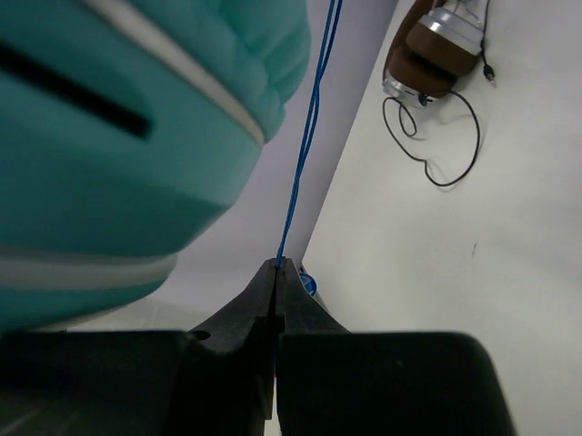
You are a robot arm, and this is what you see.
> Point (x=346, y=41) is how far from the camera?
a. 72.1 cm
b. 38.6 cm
a.
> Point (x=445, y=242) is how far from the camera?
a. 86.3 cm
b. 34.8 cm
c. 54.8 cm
b.
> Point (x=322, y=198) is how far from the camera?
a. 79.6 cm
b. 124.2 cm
a.
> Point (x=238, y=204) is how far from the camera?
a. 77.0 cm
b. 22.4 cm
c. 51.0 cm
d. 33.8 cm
a.
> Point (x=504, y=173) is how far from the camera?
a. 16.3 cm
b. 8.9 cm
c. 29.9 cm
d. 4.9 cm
c.
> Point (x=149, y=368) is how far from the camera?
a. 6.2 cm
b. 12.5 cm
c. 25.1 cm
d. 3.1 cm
d.
